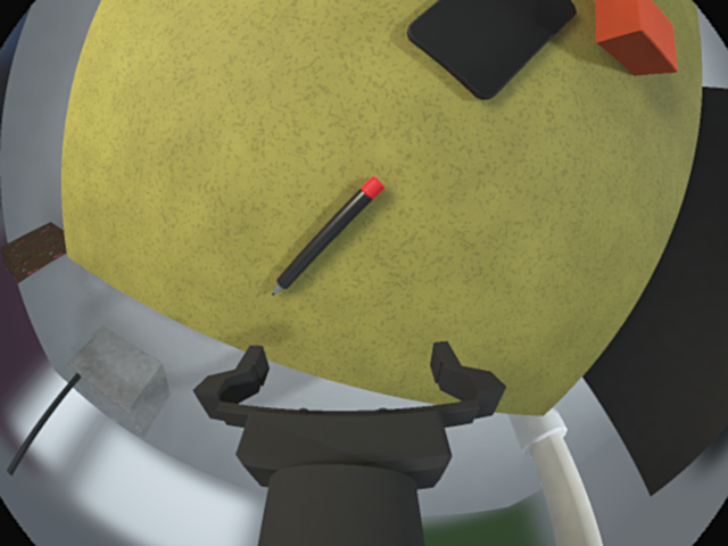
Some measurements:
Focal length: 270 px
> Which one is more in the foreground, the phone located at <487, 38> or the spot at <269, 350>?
the phone located at <487, 38>
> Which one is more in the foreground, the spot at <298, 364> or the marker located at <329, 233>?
the marker located at <329, 233>
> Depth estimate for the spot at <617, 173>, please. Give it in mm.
156 millimetres
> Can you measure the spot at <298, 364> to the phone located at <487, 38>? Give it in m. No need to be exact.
0.33 metres
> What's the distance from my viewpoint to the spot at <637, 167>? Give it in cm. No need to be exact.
15 centimetres
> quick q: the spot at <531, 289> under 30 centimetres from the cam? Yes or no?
yes
